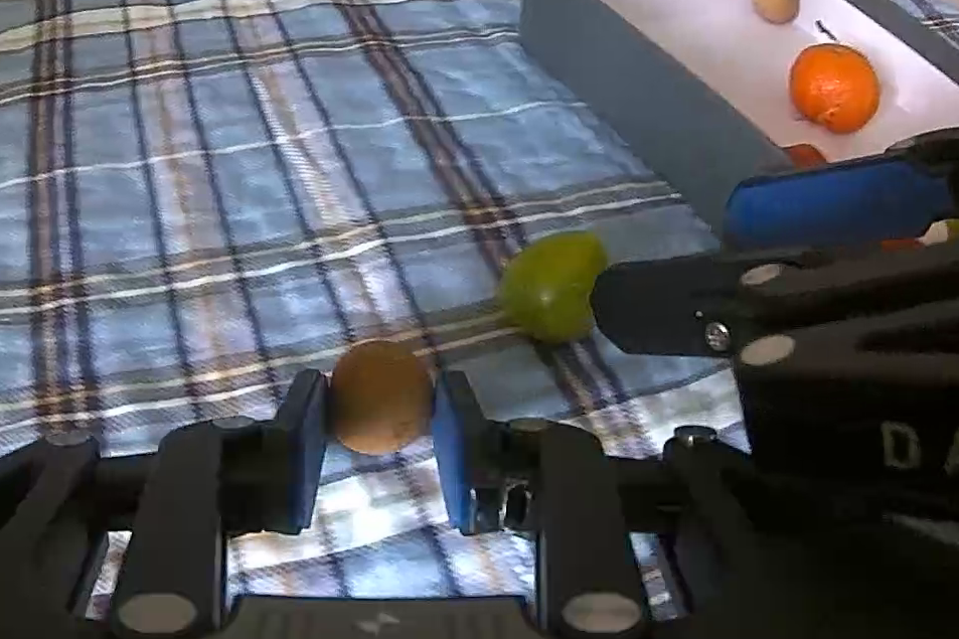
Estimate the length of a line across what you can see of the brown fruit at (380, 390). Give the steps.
Physical span ≈ 2.4 cm
Edges: (380, 340), (380, 454)
Span in pixels = 454 − 340 = 114 px
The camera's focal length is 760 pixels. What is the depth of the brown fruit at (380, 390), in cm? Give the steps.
Depth = focal length × physical span / span in pixels = 760 × 2.4 / 114 = 16.0 cm
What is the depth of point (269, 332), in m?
0.187
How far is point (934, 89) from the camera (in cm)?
27.2
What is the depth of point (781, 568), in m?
0.062
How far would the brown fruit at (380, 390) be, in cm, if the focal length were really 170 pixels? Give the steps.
Depth = focal length × physical span / span in pixels = 170 × 2.4 / 114 = 3.6 cm
